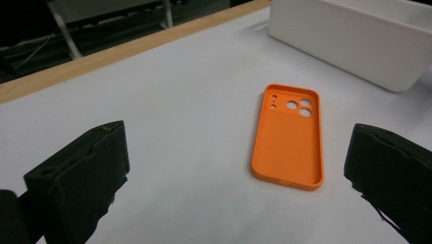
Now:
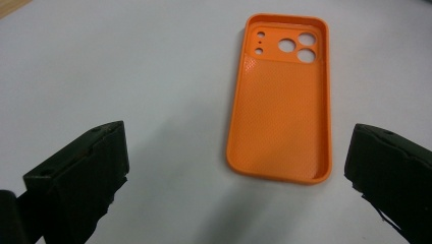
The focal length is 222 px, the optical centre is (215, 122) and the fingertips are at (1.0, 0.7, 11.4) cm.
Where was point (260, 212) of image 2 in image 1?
[272, 209]
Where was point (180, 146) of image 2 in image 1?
[216, 159]
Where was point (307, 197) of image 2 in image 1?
[307, 199]
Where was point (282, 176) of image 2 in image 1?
[291, 180]
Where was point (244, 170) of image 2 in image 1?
[263, 174]
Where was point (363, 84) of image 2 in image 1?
[344, 133]
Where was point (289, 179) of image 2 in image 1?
[296, 183]
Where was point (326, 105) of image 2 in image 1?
[319, 141]
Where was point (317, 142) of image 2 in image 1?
[314, 163]
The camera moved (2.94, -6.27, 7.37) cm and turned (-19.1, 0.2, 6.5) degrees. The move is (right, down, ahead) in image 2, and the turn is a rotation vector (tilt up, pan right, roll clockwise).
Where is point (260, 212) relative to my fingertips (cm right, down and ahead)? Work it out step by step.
Match in image 1: (272, 209)
Lens distortion: small
Corrected for the turn = (272, 209) rotated by (19.1, -0.2, -6.5) degrees = (272, 125)
Shift in y = 125 - 212 = -87 px
Pixels from centre = 125 - 122 = 3 px
Depth = (focal length * move down - pixels from centre * move ahead) / shift = (222 * (-6.27) - 3 * 7.37) / (-87) = (-1391.94 - 22.11) / (-87) = -1414.05 / (-87) = 16.3 cm
Right of the camera = (x - centre x) * depth / focal length = (260 - 215) * 16.3 / 222 = 3.3 cm
Down from the camera = (y - centre y) * depth / focal length = (212 - 122) * 16.3 / 222 = 6.6 cm
Offset = (right, down, depth) - fingertips = (3.3, 6.6, 16.3) - (1.0, 0.7, 11.4) = (2.3, 5.9, 4.9) cm
Between the fingers? no
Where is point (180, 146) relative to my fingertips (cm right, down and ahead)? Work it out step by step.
Match in image 1: (216, 159)
Lens distortion: small
Corrected for the turn = (216, 159) rotated by (19.1, -0.2, -6.5) degrees = (215, 84)
Shift in y = 84 - 146 = -62 px
Pixels from centre = 84 - 122 = -38 px
Depth = (focal length * move down - pixels from centre * move ahead) / shift = (222 * (-6.27) - (-38) * 7.37) / (-62) = (-1391.94 - (-280.06)) / (-62) = -1111.88 / (-62) = 17.9 cm
Right of the camera = (x - centre x) * depth / focal length = (180 - 215) * 17.9 / 222 = -2.8 cm
Down from the camera = (y - centre y) * depth / focal length = (146 - 122) * 17.9 / 222 = 1.9 cm
Offset = (right, down, depth) - fingertips = (-2.8, 1.9, 17.9) - (1.0, 0.7, 11.4) = (-3.8, 1.2, 6.5) cm
Between the fingers? no
